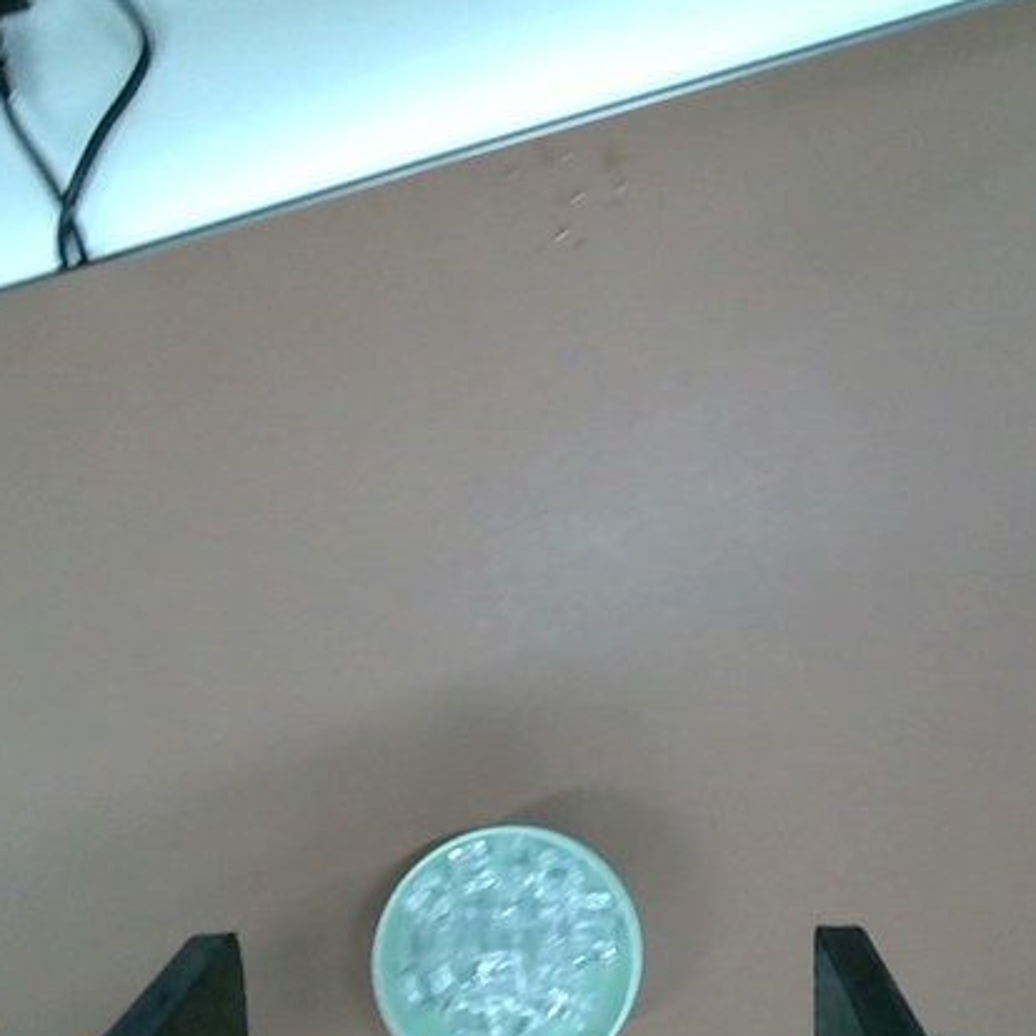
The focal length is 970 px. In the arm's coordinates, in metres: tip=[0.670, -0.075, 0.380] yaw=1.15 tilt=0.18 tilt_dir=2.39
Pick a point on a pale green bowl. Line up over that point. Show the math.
Pale green bowl: pixel (394, 987)
Spot straight below the gripper: (528, 740)
Offset right in the image ≈ -0.070 m
Offset up in the image ≈ -0.121 m
Image right, in the arm's axes = (cos(yaw), sin(yaw)) = (cos(1.15), sin(1.15)) = (0.408, 0.913)
Image up, in the arm's axes = (-sin(yaw), cos(yaw)) = (-0.913, 0.408)
Move = offset right × image right + offset up × image up = -0.070 × (0.408, 0.913) + (-0.121) × (-0.913, 0.408) = (0.082, -0.113) m
Target = tip + move = (0.670, -0.075) + (0.082, -0.113) = (0.752, -0.188) m
Length of the move = √(0.082² + (-0.113)²) = 0.140 m
Lined up before the move (within 0.02 m)? 0.140 ≥ 0.02, so no
